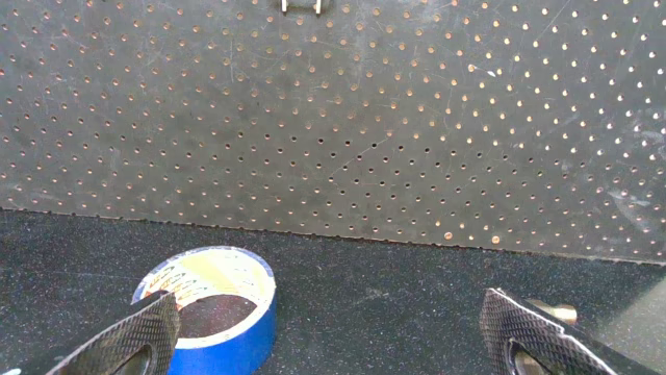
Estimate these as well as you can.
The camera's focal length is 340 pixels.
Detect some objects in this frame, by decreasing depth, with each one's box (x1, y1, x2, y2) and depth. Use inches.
- black perforated metal panel: [0, 0, 666, 262], 12.5 in
- blue tape roll: [132, 247, 277, 375], 10.6 in

